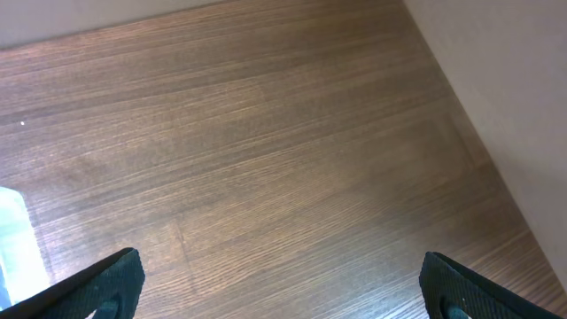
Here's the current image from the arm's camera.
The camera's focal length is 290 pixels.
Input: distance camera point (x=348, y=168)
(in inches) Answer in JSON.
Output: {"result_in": 16.4}
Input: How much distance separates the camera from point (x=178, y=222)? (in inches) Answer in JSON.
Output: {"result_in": 14.0}
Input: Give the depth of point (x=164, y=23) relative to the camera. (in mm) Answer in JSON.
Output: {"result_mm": 420}
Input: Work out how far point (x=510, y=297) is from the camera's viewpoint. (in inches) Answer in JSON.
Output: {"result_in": 2.5}
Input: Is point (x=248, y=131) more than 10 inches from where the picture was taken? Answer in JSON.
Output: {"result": true}
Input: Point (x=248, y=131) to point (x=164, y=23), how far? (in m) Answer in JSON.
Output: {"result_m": 0.205}
